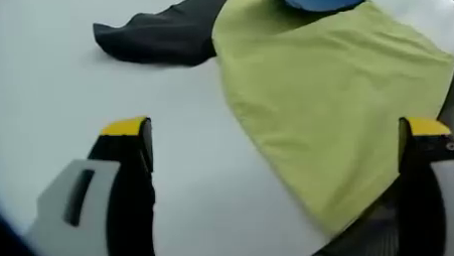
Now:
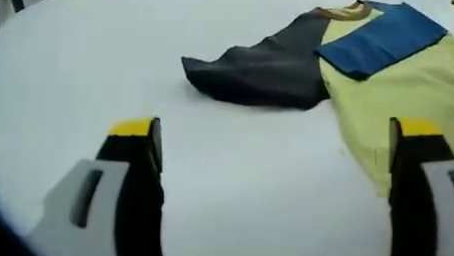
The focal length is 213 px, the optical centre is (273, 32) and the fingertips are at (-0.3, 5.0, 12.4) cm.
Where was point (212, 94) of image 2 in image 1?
[116, 56]
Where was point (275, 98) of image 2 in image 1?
[167, 56]
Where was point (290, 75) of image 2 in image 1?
[182, 35]
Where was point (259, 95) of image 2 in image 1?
[153, 54]
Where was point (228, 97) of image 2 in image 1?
[128, 57]
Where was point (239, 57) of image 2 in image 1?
[140, 22]
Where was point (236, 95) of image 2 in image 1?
[134, 55]
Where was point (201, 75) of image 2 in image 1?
[106, 39]
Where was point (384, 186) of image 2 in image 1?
[263, 142]
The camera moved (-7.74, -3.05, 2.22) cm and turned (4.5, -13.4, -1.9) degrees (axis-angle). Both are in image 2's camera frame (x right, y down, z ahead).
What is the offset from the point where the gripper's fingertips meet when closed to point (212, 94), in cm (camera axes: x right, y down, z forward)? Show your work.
In image 1: (116, 56)
Lens distortion: too large to triangulate
Depth ≈ 24.4 cm
Right of the camera ≈ -7.4 cm
Down from the camera ≈ 7.5 cm
Offset = (right, down, depth) - fingertips = (-7.4, 7.5, 24.4) - (-0.3, 5.0, 12.4) = (-7.1, 2.5, 12.0) cm
Between the fingers? no
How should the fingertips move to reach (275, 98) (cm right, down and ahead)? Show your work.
In image 1: (167, 56)
Lens distortion: too large to triangulate
Depth ≈ 23.7 cm
Right of the camera ≈ 0.3 cm
Down from the camera ≈ 7.5 cm
Offset = (right, down, depth) - fingertips = (0.3, 7.5, 23.7) - (-0.3, 5.0, 12.4) = (0.6, 2.5, 11.3) cm
Between the fingers? no
